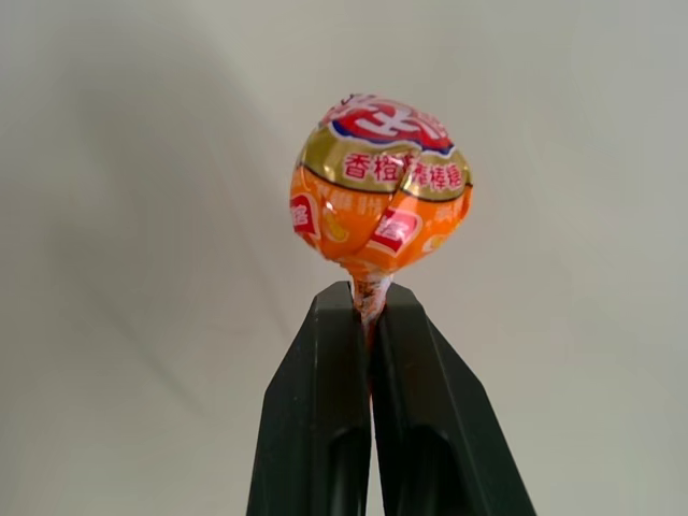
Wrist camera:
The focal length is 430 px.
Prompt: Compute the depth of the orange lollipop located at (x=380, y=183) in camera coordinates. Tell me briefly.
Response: In camera coordinates, the orange lollipop located at (x=380, y=183) has a depth of 6.8 cm.

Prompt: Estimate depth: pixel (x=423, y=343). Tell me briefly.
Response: Pixel (x=423, y=343) appears at a camera distance of 7.2 cm.

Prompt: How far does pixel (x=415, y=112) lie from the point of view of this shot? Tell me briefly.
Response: The camera sees pixel (x=415, y=112) at a depth of 7.7 cm.

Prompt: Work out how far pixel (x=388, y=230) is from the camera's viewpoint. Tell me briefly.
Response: Relative to the camera, pixel (x=388, y=230) sits at a depth of 6.9 cm.

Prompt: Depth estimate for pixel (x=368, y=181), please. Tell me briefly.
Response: The range from the camera to pixel (x=368, y=181) is 6.8 cm.

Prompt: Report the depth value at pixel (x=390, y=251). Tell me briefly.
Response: Pixel (x=390, y=251) appears at a camera distance of 7.0 cm.

